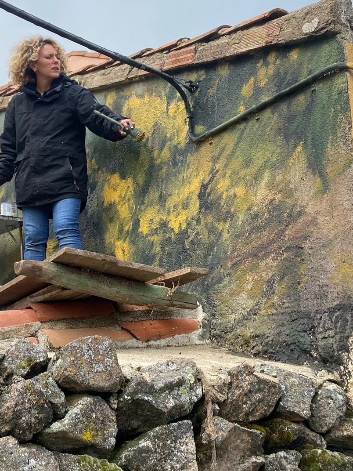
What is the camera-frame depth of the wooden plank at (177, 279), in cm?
311.3
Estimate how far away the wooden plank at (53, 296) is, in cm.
297.1
